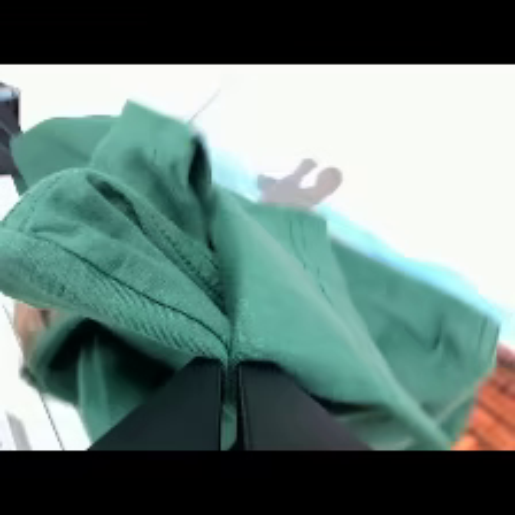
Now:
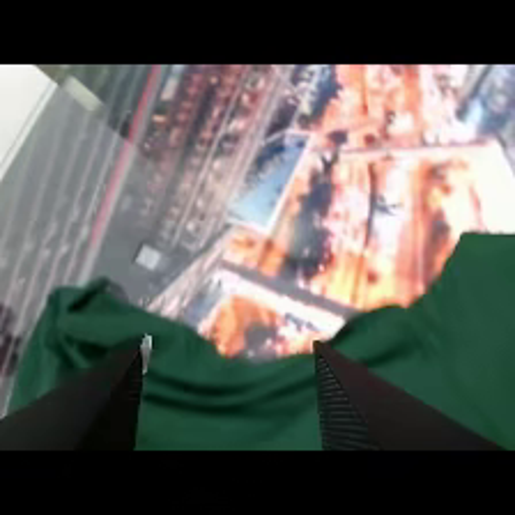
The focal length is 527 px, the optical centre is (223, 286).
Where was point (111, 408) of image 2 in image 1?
on the gripper
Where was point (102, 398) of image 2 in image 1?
on the gripper
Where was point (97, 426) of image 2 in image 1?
on the gripper
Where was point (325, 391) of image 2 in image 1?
on the gripper
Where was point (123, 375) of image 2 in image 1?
on the gripper
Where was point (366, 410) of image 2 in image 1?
on the gripper
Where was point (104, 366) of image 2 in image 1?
on the gripper
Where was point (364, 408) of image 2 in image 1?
on the gripper
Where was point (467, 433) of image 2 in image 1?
on the gripper
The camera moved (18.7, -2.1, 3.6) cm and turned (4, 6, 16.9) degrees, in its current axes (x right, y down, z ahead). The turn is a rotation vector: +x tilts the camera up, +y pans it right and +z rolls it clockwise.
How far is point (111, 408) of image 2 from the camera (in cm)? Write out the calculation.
Match in image 1: it moves with the camera, so can't triangulate
Estimated depth ≈ 15.3 cm
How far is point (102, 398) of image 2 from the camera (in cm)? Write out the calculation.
Match in image 1: it moves with the camera, so can't triangulate
Estimated depth ≈ 14.7 cm
